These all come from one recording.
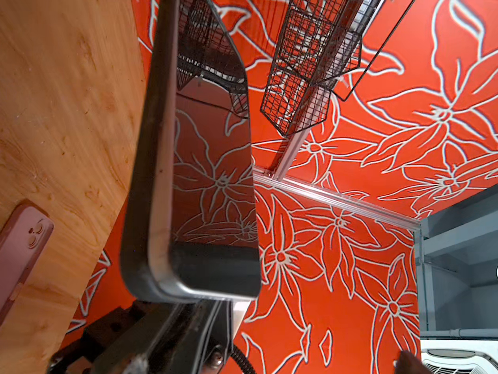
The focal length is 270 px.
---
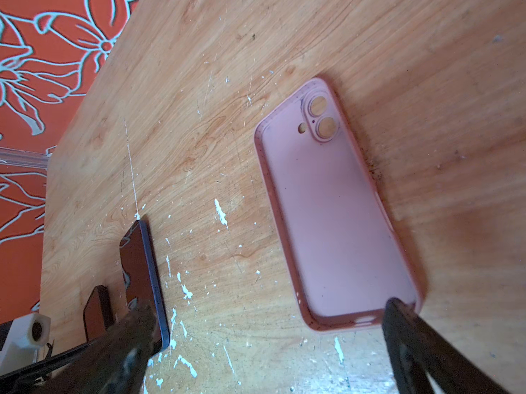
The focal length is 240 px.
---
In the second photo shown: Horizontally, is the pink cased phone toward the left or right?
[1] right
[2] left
1
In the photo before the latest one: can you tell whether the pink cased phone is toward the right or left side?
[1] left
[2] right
1
